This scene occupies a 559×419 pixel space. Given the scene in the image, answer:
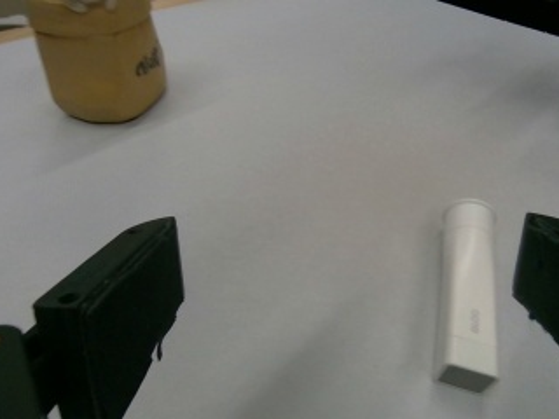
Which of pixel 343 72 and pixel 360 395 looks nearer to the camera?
pixel 360 395

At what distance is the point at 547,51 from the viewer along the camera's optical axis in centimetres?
38.0

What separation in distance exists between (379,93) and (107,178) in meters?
0.217

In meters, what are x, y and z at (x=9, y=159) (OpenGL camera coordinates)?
(-0.169, 0.031, -0.250)

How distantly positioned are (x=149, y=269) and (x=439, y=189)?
19.8cm

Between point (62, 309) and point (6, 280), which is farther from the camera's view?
point (6, 280)

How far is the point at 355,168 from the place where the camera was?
24.4cm

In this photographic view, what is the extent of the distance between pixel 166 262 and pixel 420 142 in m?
0.225

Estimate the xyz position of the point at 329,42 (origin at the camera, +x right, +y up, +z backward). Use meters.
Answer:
(0.052, 0.171, -0.385)

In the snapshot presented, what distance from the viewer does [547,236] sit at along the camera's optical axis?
0.077m

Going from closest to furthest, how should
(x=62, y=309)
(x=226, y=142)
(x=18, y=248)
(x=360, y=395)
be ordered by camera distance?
(x=62, y=309)
(x=360, y=395)
(x=18, y=248)
(x=226, y=142)

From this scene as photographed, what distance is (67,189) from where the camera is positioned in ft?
0.755

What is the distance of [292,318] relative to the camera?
170mm

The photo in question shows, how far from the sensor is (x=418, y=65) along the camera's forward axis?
35.2cm

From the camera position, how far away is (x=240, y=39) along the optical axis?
1.265 feet

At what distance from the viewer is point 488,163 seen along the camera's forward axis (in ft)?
0.814

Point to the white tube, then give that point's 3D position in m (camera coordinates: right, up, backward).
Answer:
[469,294], at (0.079, -0.035, -0.152)

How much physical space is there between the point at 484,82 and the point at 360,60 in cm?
11.5
